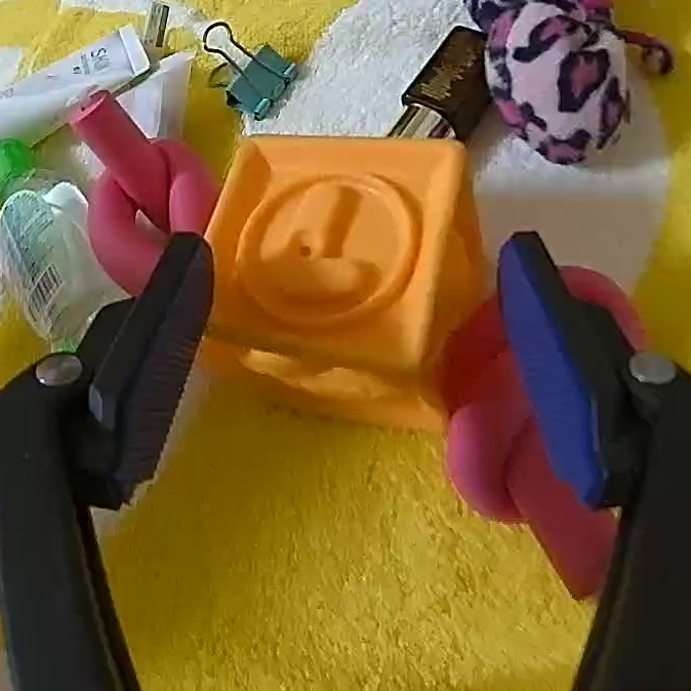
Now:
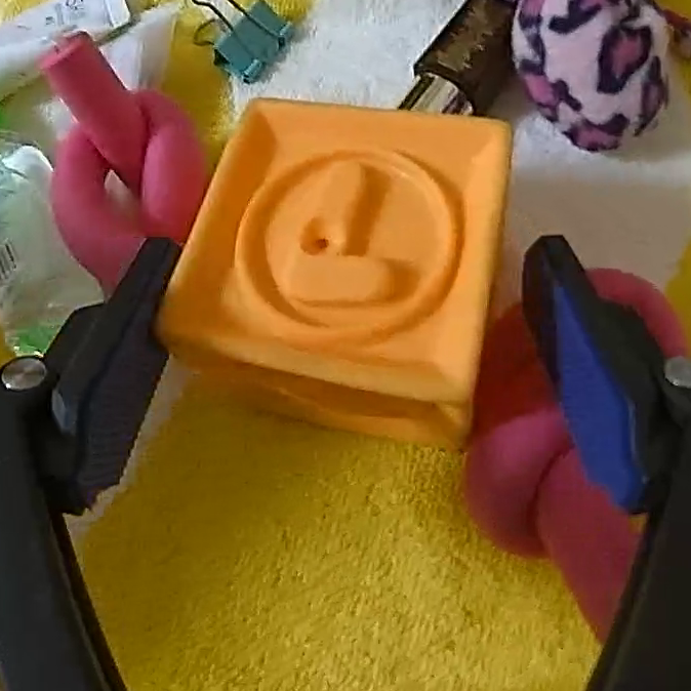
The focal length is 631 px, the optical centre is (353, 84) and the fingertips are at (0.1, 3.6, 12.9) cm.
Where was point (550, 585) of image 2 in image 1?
[533, 551]
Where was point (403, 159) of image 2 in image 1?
[373, 178]
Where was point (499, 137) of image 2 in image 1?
[453, 157]
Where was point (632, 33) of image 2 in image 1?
[589, 57]
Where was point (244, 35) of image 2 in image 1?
[253, 77]
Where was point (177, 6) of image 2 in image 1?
[192, 53]
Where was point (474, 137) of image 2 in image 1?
[432, 158]
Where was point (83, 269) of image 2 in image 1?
[119, 287]
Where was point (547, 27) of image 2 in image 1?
[512, 57]
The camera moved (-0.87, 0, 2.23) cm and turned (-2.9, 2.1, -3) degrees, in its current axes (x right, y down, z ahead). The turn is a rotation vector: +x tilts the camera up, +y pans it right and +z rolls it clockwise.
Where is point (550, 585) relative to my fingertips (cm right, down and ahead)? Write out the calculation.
Match in image 1: (533, 551)
Lens distortion: too large to triangulate
Depth: about 9.5 cm
Right of the camera: about 4.1 cm
Down from the camera: about 10.3 cm
Offset = (right, down, depth) - fingertips = (4.1, 10.3, 9.5) - (0.1, 3.6, 12.9) = (4.0, 6.7, -3.4) cm
Would closing now pinch that exact spot? no
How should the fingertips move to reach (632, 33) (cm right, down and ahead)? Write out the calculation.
Match in image 1: (589, 57)
Lens distortion: too large to triangulate
Depth: about 13.9 cm
Right of the camera: about 6.6 cm
Down from the camera: about -1.2 cm
Offset = (right, down, depth) - fingertips = (6.6, -1.2, 13.9) - (0.1, 3.6, 12.9) = (6.5, -4.8, 1.0) cm
Would closing now pinch that exact spot? no
